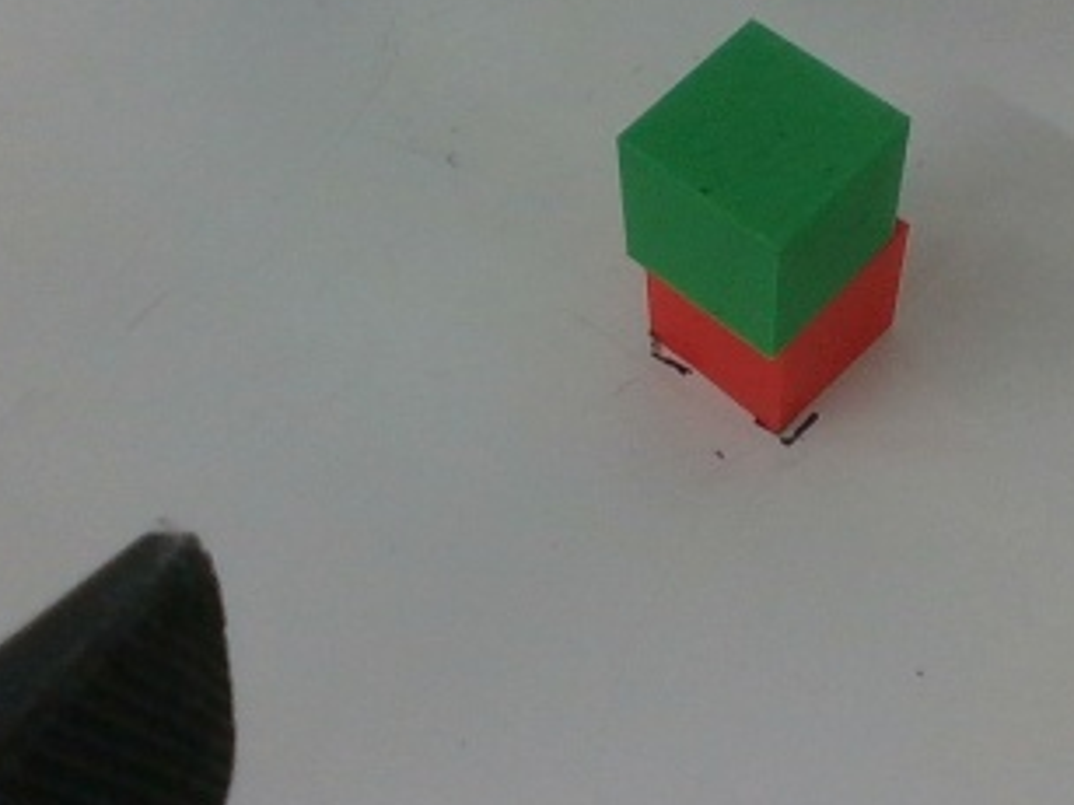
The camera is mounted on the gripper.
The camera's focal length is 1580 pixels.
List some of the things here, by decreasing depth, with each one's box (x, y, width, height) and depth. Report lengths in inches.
- red cube: [647, 220, 263, 214]; 16.7 in
- green cube: [619, 21, 291, 336]; 14.7 in

